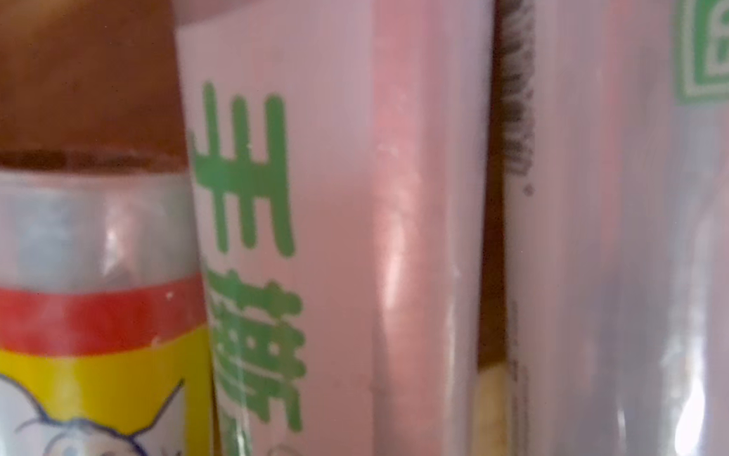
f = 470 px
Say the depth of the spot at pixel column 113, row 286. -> Maybe 6.9 cm.
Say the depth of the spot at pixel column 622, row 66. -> Maybe 6.6 cm.
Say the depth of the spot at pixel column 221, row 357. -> Maybe 7.3 cm.
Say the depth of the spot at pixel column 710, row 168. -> Maybe 6.4 cm.
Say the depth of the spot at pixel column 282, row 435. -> Maybe 6.9 cm.
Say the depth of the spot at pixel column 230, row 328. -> Maybe 7.0 cm.
